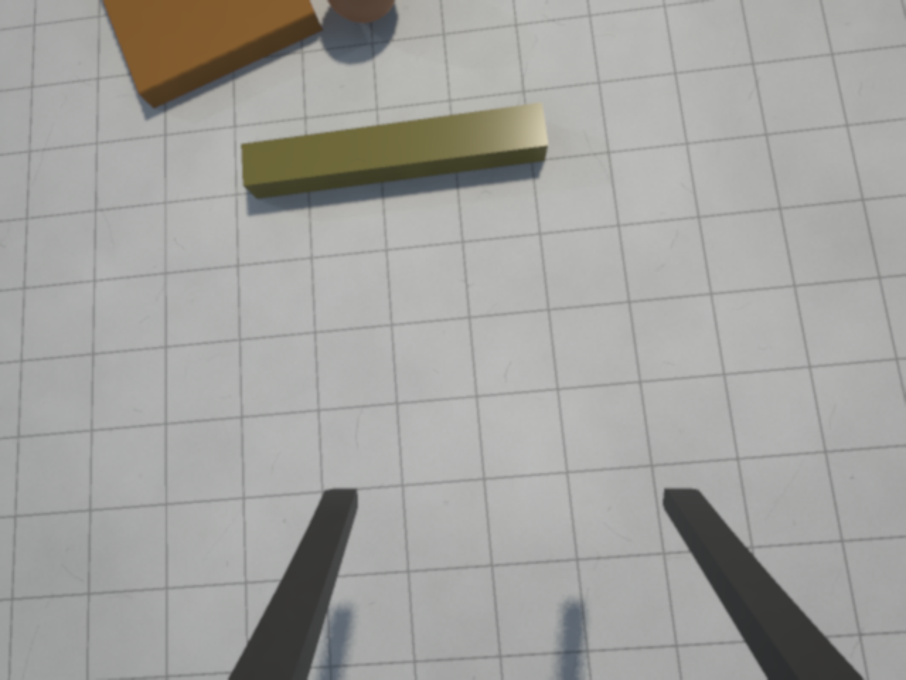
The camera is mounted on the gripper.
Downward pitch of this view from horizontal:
80 degrees
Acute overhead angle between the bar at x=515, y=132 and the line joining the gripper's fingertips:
6 degrees
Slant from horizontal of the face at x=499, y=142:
0 degrees
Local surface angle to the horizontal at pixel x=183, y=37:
0 degrees
